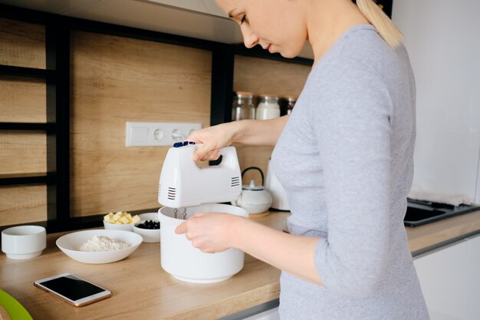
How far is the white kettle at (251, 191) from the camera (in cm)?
165.7
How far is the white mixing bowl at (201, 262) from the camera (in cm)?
102.3
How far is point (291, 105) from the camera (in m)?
1.925
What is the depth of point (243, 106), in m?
1.776
